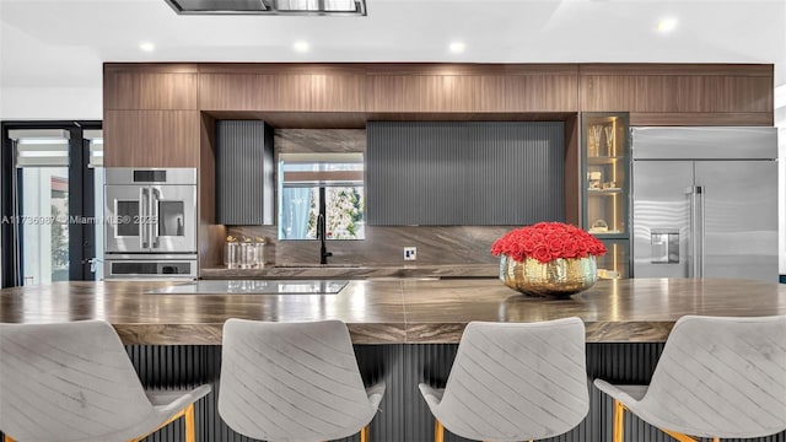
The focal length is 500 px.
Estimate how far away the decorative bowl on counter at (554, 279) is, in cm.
178.5
